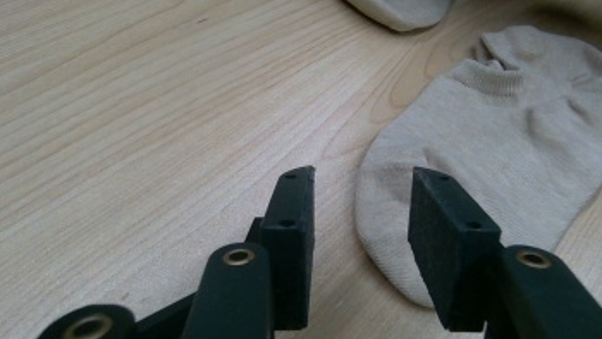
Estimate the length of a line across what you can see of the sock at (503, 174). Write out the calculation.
Real size ≈ 8.6 cm
Endpoints: (423, 93), (562, 233)
Size in pixels = √((562 - 423)² + (233 - 93)²) = 197 px
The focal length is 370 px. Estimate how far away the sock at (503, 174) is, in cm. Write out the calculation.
Distance = focal length × real size / size in pixels = 370 × 8.6 / 197 = 16.2 cm
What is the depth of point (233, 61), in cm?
18.5
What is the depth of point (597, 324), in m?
0.053
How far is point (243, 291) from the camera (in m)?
0.061
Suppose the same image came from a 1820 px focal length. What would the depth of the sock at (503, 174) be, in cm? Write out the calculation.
Distance = focal length × real size / size in pixels = 1820 × 8.6 / 197 = 79.5 cm
